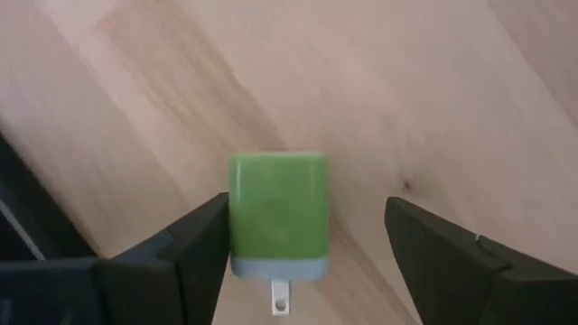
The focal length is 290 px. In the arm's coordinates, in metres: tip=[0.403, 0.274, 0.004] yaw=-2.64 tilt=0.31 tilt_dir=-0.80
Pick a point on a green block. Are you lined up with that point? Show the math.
Green block: at (277, 208)
Where the gripper would land: (316, 211)
Gap right in the image ≈ -0.011 m
Gap up in the image ≈ 0.007 m
Image right, in the arm's axes = (cos(yaw), sin(yaw)) = (cos(-2.64), sin(-2.64)) = (-0.877, -0.481)
Image up, in the arm's axes = (-sin(yaw), cos(yaw)) = (0.481, -0.877)
Move = gap right × image right + gap up × image up = -0.011 × (-0.877, -0.481) + 0.007 × (0.481, -0.877) = (0.013, -0.001) m
Target = tip + move = (0.403, 0.274) + (0.013, -0.001) = (0.416, 0.273) m
Distance to move = √(0.013² + (-0.001)²) = 0.013 m
Lined up (within 0.02 m)? 0.013 < 0.02, so yes
